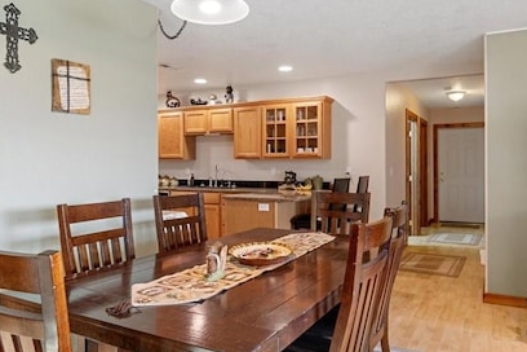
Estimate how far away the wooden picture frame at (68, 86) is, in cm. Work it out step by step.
Endpoints: (70, 60), (70, 113)
Actual size ≈ 31.4 cm
Apparent size = 113 - 60 = 53 px
Focal length ≈ 430 px
Depth = focal length × actual size / apparent size = 430 × 31.4 / 53 = 254.8 cm
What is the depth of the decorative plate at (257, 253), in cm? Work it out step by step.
Endpoints: (230, 255), (293, 251)
Actual size ≈ 30.7 cm
Apparent size = √((293 - 230)² + (255 - 251)²) = 63 px
Depth = focal length × actual size / apparent size = 430 × 30.7 / 63 = 209.5 cm
